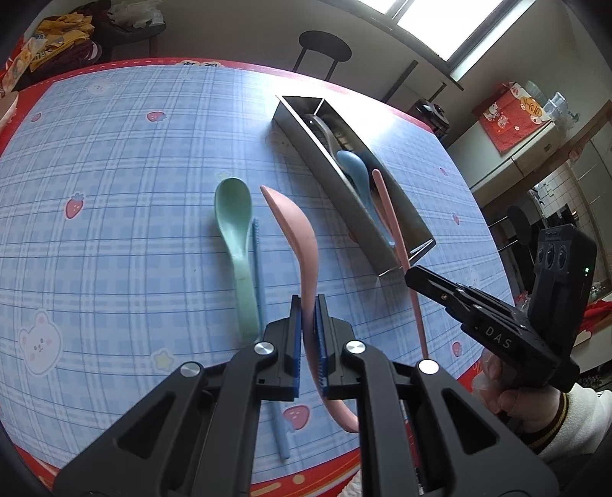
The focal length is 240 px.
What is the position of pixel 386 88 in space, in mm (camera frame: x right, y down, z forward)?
(509, -1001, 1199)

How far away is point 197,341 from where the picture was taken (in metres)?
0.160

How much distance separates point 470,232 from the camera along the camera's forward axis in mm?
431

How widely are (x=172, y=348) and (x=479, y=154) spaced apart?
207.0cm

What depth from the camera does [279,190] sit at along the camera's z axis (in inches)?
10.15

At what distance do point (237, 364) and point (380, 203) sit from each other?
299 millimetres

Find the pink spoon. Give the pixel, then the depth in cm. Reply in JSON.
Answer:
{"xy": [296, 229], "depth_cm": 11.7}

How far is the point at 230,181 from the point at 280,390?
19.1cm

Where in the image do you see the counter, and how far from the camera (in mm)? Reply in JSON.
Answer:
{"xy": [114, 213], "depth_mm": 167}

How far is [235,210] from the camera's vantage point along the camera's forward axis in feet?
0.686

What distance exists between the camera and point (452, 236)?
0.384 metres

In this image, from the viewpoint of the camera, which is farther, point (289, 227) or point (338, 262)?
point (338, 262)

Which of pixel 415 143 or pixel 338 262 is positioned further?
pixel 415 143

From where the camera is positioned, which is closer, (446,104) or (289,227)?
(289,227)

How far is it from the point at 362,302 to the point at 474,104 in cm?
212.0

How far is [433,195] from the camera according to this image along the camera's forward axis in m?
0.419

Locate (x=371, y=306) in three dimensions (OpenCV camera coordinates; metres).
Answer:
(0.071, 0.065, 0.243)

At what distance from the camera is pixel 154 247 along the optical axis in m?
0.175

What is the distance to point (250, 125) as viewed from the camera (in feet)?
0.946
